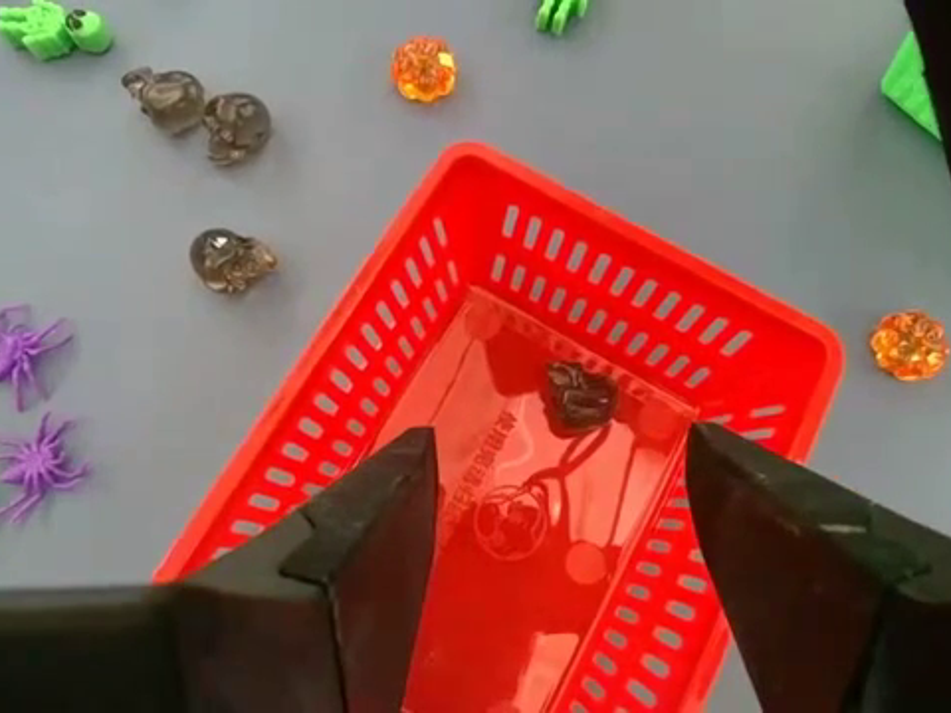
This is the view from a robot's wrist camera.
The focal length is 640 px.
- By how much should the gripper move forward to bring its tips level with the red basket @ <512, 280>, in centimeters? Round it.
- The red basket @ <512, 280> is 10 centimeters ahead.
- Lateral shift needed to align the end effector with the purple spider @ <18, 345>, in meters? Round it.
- Looks like 0.16 meters left.
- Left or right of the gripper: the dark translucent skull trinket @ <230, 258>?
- Left, that's it.
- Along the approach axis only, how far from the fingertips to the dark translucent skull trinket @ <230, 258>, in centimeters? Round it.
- 10 centimeters from the fingertips.
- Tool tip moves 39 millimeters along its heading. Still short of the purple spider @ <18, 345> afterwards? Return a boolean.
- true
